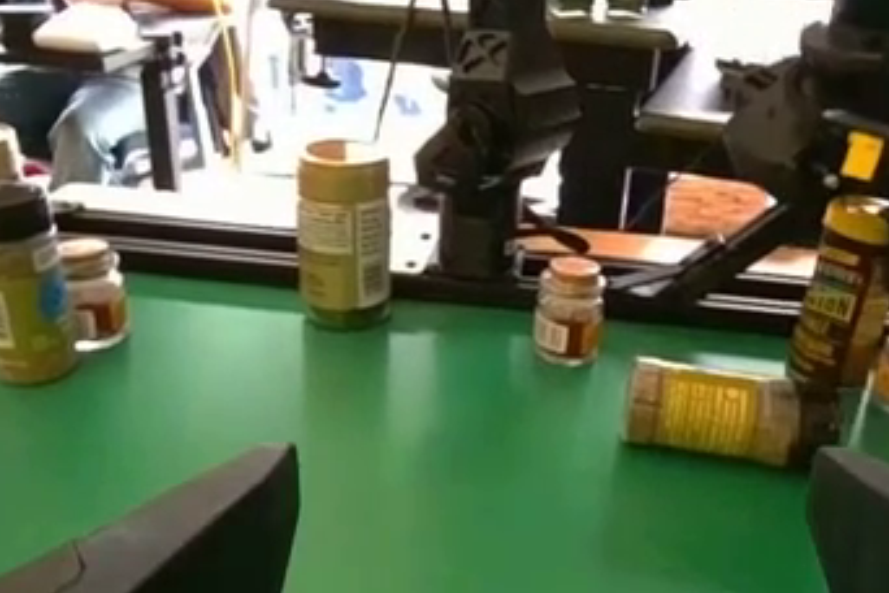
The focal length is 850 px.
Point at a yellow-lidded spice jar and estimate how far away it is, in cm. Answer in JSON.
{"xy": [344, 167], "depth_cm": 49.0}
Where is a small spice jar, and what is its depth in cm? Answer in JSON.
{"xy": [94, 276], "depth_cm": 48.8}
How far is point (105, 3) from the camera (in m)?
1.906
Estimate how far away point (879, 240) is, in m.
0.388
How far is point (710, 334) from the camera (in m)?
0.560
